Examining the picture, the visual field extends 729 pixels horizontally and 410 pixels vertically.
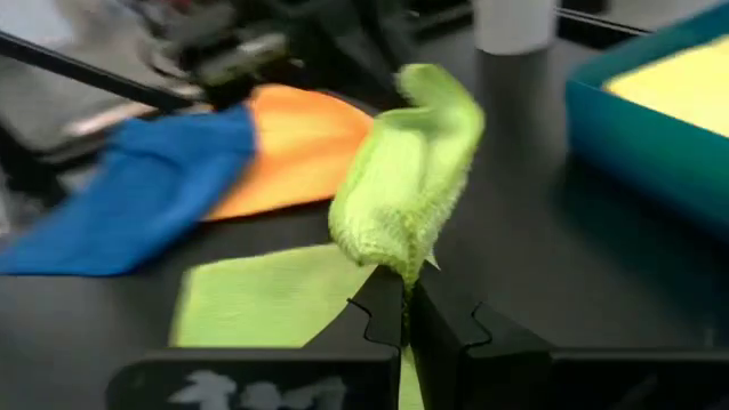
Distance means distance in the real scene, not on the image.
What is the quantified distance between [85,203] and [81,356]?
196 millimetres

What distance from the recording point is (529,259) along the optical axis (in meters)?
0.24

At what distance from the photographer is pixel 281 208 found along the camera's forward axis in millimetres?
330

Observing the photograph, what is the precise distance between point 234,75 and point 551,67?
35.6 cm

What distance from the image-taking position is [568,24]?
46.1 centimetres

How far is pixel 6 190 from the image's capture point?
44.5 centimetres

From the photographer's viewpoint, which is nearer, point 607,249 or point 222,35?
point 222,35

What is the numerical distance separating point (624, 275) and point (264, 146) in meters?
0.33

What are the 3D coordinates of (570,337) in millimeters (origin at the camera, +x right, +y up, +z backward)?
(110, -71, -195)

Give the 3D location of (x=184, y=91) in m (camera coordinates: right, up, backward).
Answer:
(-0.250, 0.157, -0.512)

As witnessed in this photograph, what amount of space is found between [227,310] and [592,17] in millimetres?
510

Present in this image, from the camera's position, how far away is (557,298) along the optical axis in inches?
8.38

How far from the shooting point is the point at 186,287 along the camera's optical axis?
0.28 metres

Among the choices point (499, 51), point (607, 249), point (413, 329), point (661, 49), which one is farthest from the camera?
point (499, 51)

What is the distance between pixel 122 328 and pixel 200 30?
0.713ft

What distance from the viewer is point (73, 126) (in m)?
0.57

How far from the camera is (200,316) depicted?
0.26 m

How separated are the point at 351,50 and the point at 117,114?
0.53 metres

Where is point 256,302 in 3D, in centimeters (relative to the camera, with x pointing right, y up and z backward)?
(-7.5, -6.7, -25.6)

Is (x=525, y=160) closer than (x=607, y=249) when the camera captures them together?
No

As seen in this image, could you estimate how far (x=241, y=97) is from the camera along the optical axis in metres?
0.22

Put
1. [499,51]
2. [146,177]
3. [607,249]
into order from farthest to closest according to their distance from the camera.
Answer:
[499,51] → [146,177] → [607,249]
